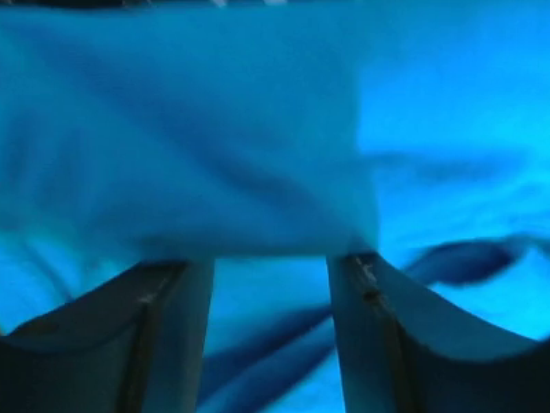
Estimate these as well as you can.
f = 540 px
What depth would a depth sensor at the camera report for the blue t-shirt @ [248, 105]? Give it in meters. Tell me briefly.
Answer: Roughly 0.125 m.
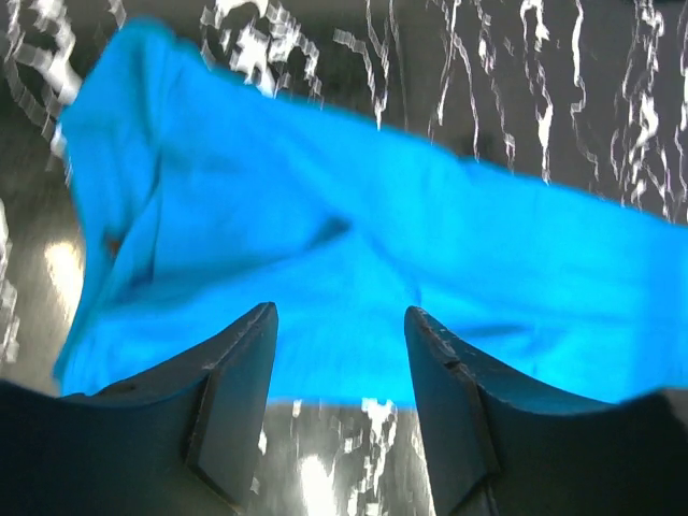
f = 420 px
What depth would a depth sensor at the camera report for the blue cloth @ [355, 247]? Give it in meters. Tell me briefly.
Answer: Roughly 0.268 m.
